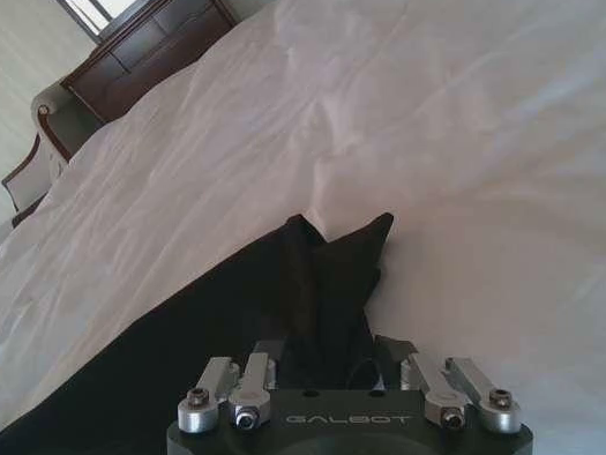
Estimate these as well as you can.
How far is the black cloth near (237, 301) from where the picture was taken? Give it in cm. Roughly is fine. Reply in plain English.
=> The camera sees the black cloth near (237, 301) at a depth of 31 centimeters.
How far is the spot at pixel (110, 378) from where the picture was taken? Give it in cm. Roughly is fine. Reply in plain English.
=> The camera sees the spot at pixel (110, 378) at a depth of 31 centimeters.
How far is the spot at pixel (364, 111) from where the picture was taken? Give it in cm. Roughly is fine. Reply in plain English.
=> The camera sees the spot at pixel (364, 111) at a depth of 43 centimeters.
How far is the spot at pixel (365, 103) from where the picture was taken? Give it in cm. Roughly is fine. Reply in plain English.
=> The camera sees the spot at pixel (365, 103) at a depth of 43 centimeters.
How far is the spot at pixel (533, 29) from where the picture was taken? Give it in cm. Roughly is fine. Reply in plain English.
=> The camera sees the spot at pixel (533, 29) at a depth of 36 centimeters.
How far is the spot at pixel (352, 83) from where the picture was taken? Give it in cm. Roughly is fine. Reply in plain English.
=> The camera sees the spot at pixel (352, 83) at a depth of 48 centimeters.
